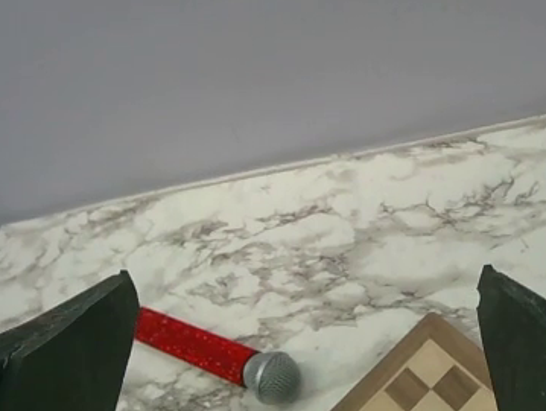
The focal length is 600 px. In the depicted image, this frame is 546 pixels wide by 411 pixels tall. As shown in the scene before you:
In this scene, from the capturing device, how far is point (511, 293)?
0.389 feet

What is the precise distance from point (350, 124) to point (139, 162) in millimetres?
303

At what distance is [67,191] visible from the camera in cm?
92.0

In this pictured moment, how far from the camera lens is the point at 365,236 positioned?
66.5 cm

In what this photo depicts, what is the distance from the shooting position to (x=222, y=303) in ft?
2.30

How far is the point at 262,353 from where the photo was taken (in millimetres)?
585

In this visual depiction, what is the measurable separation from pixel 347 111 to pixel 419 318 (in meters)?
0.26

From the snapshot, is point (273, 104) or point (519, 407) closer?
point (519, 407)

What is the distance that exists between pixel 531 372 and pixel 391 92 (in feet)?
1.96

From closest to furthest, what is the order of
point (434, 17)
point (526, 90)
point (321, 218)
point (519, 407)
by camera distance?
point (519, 407) < point (434, 17) < point (526, 90) < point (321, 218)

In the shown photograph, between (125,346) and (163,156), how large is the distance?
69.0 cm

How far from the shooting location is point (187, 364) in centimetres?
67.0

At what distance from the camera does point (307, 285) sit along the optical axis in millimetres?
661

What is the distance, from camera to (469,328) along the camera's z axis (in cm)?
54.1

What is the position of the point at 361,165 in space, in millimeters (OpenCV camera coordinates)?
(110, -50, 732)

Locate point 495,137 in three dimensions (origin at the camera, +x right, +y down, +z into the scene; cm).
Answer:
(25.4, -7.7, 66.4)

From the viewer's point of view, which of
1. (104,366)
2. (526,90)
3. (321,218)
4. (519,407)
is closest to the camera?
(519,407)

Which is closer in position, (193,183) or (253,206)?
(253,206)

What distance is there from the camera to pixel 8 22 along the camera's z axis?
0.67m

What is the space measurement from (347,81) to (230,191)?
231 millimetres

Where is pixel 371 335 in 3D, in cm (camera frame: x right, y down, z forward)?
(9.9, 13.0, 58.9)

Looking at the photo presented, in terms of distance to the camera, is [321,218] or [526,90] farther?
[321,218]

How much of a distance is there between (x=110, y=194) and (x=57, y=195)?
88 mm
